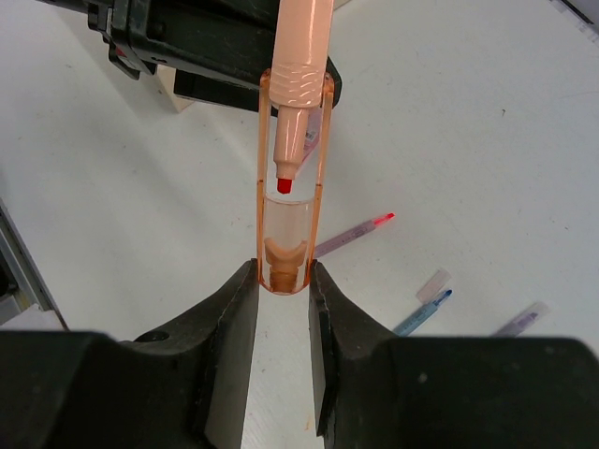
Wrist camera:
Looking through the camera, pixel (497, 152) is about 419mm away.
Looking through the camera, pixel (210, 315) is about 90mm away.
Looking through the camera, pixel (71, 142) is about 412mm away.
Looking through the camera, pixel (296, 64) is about 122mm away.
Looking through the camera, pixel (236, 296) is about 104mm away.
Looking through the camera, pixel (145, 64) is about 152mm away.
